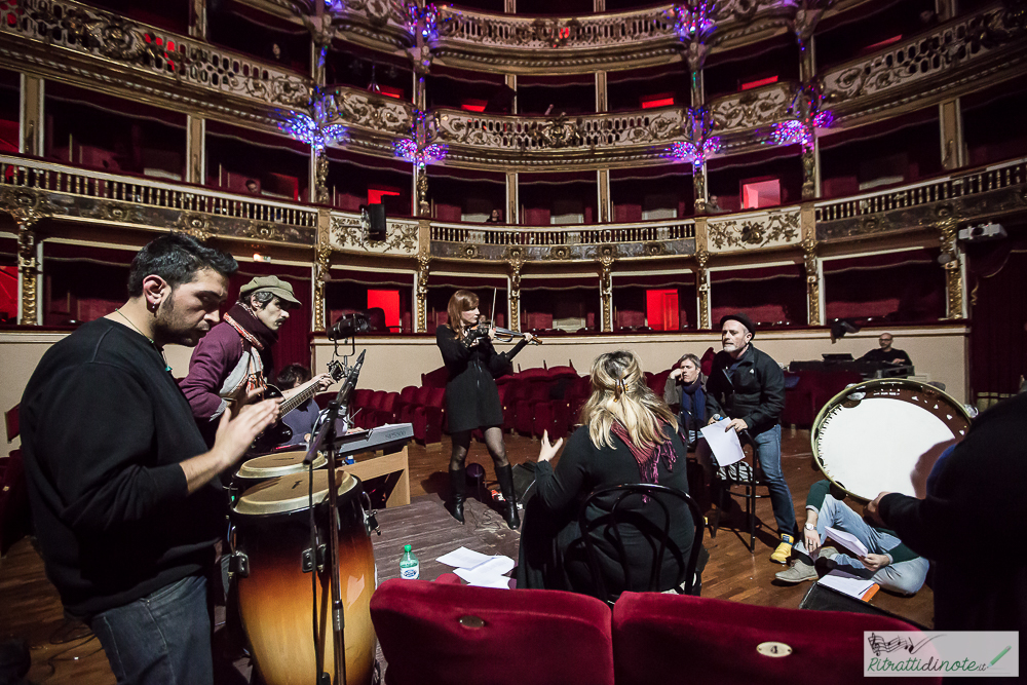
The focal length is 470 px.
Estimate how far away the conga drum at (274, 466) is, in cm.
189.6
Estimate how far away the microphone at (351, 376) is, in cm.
150.2
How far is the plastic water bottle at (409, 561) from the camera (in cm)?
259.4
